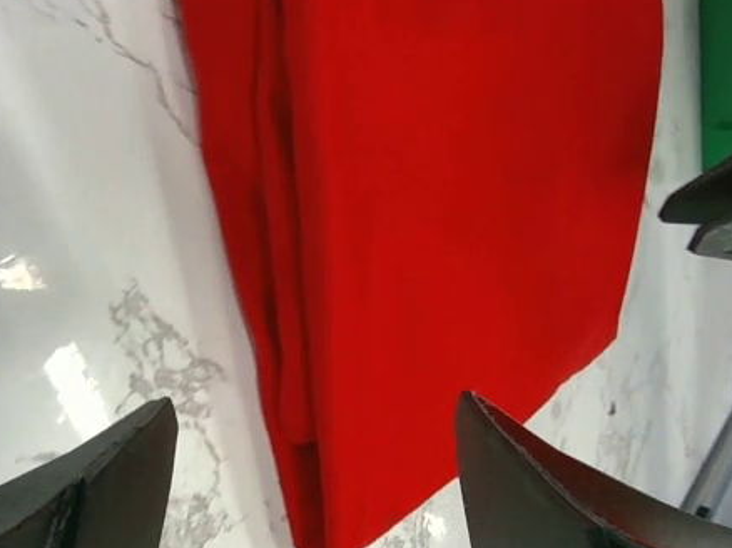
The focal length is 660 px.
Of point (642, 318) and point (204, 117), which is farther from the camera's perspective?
point (642, 318)

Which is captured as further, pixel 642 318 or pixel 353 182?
pixel 642 318

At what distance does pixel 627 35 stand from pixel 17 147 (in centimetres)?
29.3

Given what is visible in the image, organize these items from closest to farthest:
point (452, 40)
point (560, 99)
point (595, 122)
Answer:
1. point (452, 40)
2. point (560, 99)
3. point (595, 122)

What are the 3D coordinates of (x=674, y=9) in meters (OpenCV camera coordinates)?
(0.213, -0.183, 0.485)

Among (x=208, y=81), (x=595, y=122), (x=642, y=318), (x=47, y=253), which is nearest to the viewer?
(x=47, y=253)

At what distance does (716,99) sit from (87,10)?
514mm

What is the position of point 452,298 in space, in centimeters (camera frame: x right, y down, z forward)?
(3.3, 1.0, 26.1)

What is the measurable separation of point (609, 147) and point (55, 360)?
0.291 metres

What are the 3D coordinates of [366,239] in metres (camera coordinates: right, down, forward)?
(0.000, -0.011, 0.214)

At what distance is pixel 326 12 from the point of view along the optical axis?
18.7 centimetres

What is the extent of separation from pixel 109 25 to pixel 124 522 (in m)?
0.128

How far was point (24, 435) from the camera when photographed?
0.161m

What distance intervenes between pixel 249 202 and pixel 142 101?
0.137 ft

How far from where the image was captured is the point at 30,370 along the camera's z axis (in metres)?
0.162

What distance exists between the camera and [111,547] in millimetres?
98

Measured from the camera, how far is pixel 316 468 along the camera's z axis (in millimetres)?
234

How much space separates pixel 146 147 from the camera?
0.182m

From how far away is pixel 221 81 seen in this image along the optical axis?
18.8cm

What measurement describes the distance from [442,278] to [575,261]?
0.415ft

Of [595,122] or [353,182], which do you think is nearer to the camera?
[353,182]

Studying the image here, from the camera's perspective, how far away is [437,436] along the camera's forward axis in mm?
267

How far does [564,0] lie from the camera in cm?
29.6
